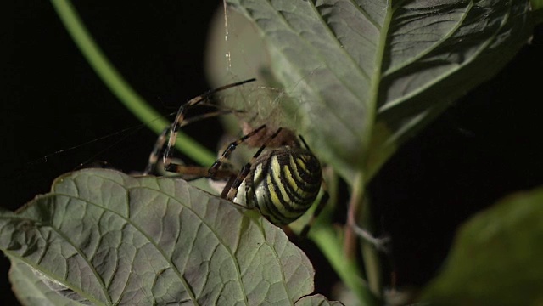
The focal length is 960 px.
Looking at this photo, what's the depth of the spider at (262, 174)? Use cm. 14.7 centimeters.
